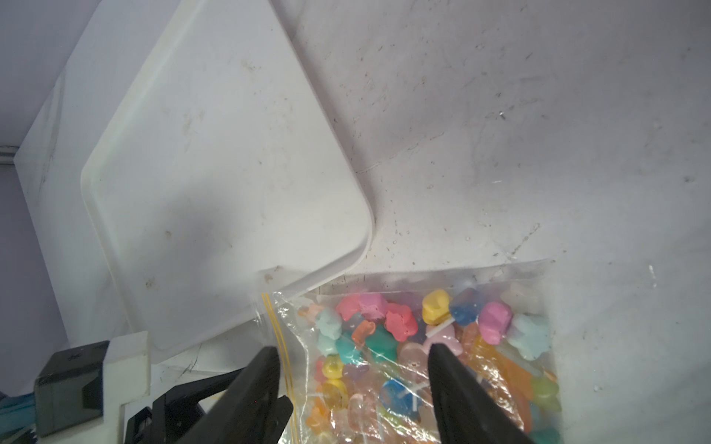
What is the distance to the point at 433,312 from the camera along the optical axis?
164 mm

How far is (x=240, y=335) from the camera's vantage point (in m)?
0.266

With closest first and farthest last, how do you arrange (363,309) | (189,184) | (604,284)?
1. (604,284)
2. (363,309)
3. (189,184)

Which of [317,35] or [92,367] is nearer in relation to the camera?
[92,367]

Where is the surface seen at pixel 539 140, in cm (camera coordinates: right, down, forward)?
(10.8, -4.2, 14.2)

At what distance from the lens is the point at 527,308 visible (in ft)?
0.506

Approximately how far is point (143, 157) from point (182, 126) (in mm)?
84

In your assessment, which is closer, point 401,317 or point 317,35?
point 401,317

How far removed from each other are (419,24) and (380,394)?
0.245 metres

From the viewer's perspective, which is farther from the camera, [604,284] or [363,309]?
[363,309]

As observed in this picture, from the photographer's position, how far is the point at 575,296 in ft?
0.470

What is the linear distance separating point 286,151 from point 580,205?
0.663 feet

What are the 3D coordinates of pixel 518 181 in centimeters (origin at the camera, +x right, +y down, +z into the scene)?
(10.0, -2.0, 14.8)

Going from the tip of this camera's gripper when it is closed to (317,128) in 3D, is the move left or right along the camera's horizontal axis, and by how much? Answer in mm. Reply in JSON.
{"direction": "left", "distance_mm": 27}

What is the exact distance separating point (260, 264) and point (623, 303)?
0.257 metres

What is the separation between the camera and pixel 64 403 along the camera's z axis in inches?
5.46

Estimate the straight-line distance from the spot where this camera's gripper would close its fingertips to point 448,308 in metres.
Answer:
0.092

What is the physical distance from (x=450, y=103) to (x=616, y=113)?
82 millimetres

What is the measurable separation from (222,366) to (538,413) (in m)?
0.300

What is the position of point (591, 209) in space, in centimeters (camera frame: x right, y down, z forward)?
(13.1, -0.4, 13.6)

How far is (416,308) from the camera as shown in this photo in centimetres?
17.3

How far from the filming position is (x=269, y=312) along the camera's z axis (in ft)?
0.799

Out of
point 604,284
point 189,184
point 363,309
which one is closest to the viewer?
point 604,284

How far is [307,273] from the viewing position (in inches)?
8.59

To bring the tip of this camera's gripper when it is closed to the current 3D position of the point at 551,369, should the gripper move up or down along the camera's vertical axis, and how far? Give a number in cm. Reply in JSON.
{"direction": "down", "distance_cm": 3.6}

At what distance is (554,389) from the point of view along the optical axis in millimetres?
151

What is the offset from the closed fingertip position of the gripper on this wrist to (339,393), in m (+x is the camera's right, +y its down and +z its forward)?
(-0.011, 0.085, 0.112)
